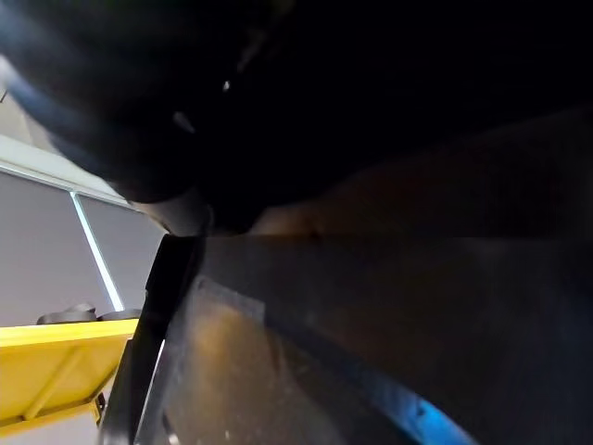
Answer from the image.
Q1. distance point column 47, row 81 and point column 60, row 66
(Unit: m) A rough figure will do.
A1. Close to 0.01 meters.

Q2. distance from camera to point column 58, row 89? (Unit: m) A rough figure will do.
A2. Somewhere near 0.12 meters.

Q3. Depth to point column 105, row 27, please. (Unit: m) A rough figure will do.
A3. I'd estimate 0.11 meters.

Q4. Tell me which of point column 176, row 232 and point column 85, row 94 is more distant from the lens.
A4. Point column 176, row 232 sits farther back.

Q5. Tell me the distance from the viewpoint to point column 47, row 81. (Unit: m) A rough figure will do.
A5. About 0.12 meters from the camera.

